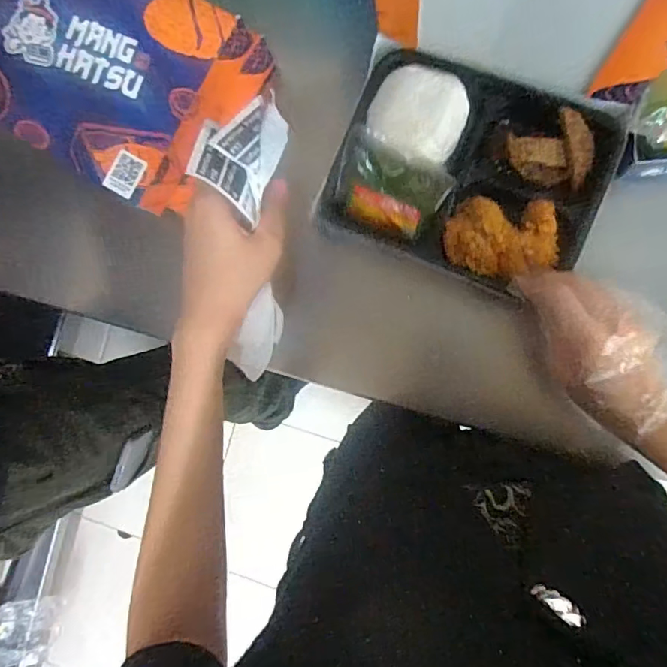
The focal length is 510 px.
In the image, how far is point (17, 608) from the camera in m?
1.14

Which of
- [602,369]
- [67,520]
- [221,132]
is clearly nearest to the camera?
[221,132]

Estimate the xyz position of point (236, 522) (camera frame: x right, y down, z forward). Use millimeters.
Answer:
(-248, 481, 1310)

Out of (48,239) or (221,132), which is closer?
(221,132)

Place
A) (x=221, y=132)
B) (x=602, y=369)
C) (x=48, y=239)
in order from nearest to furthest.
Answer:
(x=221, y=132) → (x=602, y=369) → (x=48, y=239)

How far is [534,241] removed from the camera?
42.1cm

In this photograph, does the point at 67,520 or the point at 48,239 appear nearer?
the point at 48,239

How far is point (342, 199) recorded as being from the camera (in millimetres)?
455

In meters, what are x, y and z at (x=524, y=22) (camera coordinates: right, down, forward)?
(0.162, -0.264, 0.437)

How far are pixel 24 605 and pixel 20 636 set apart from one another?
0.07m

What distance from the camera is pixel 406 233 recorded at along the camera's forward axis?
0.46 m

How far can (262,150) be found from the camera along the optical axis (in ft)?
1.03

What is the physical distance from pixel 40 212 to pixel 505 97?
493mm

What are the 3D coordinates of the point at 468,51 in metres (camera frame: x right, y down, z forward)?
(0.123, -0.258, 0.470)

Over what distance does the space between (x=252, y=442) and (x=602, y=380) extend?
1083mm

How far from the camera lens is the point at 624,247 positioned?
0.83 metres

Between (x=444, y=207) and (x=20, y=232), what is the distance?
45.3 cm

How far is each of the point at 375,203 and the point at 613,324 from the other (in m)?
0.21

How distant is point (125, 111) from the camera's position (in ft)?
1.40

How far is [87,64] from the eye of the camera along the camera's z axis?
0.42 meters

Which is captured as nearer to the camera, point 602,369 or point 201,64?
point 602,369

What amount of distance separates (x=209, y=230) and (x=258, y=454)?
3.593 feet

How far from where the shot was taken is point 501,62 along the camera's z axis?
0.46 m
